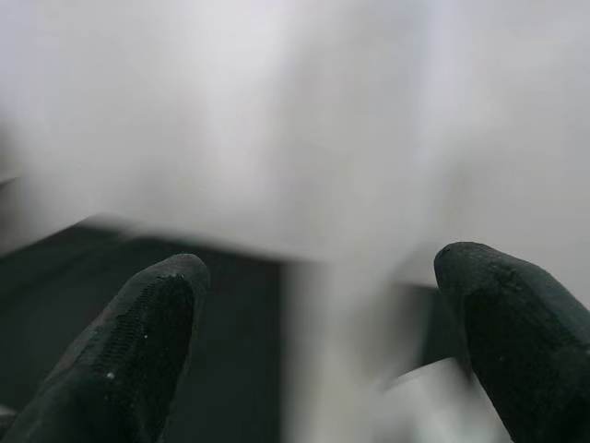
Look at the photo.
1. Is the spot at (195, 157) or the spot at (147, 426) the nearer one?
A. the spot at (195, 157) B. the spot at (147, 426)
B
2. What is the Euclidean distance between the spot at (152, 123) and the spot at (192, 192)?
A. 16.5 centimeters B. 9.1 centimeters
A
3. Who's farther from the camera here, the spot at (523, 317) or the spot at (192, 192)?
A. the spot at (192, 192) B. the spot at (523, 317)
A
4. I want to know how far the spot at (484, 383) is from the camera.
A. 35.6 centimeters B. 76.5 centimeters C. 7.7 centimeters D. 16.6 centimeters
C
5. How far is the spot at (152, 123) from me, looking through this camera?
A. 130.8 centimeters B. 211.8 centimeters C. 80.8 centimeters
C
6. How much distance separates the camera from the spot at (91, 93)?
A. 174.0 centimeters B. 119.8 centimeters C. 82.5 centimeters D. 56.8 centimeters
C
